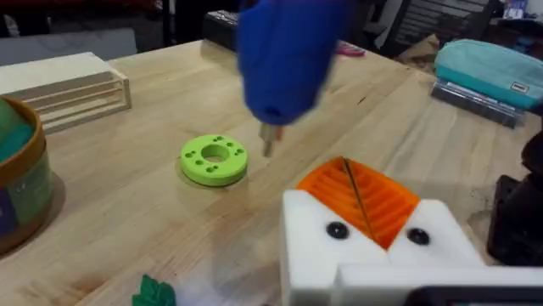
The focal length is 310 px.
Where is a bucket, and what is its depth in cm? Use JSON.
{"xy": [18, 173], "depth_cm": 24.8}
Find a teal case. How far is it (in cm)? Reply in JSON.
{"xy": [487, 63], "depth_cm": 69.6}
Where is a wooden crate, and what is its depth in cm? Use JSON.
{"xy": [58, 85], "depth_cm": 42.4}
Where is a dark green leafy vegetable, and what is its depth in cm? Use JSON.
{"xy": [153, 292], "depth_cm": 24.8}
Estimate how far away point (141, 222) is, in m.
0.330
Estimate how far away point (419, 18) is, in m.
1.683
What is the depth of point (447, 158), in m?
0.537
